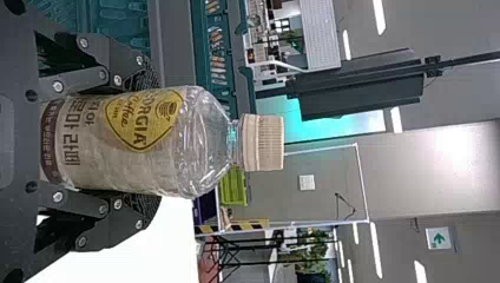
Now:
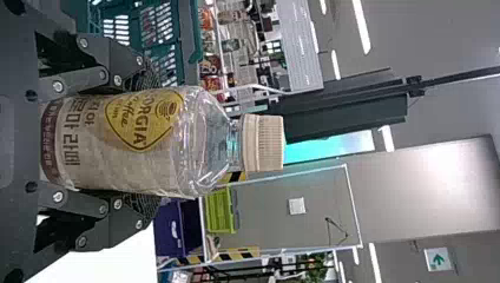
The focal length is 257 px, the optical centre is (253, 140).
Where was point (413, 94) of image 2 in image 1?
[430, 75]
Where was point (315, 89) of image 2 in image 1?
[332, 67]
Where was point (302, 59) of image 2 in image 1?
[321, 38]
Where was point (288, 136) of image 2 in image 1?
[303, 113]
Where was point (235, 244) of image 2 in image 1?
[247, 215]
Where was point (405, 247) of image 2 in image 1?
[406, 225]
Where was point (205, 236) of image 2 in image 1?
[219, 207]
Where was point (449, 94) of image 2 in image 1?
[464, 77]
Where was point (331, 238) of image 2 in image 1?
[339, 213]
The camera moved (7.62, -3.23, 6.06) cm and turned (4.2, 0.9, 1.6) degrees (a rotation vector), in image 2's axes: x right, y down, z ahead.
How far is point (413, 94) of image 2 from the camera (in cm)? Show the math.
Match in image 1: (430, 75)
Lens distortion: small
Without the rotation = (430, 75) rotated by (-4.2, -0.9, -1.6) degrees = (420, 91)
Shift in x = 420 - 413 = 7 px, too small to triangulate
Depth by eye ~ 138.2 cm
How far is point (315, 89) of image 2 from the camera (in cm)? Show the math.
Match in image 1: (332, 67)
Lens distortion: small
Without the rotation = (332, 67) rotated by (-4.2, -0.9, -1.6) degrees = (324, 85)
Shift in x = 324 - 315 = 9 px, too small to triangulate
Depth by eye ~ 152.7 cm
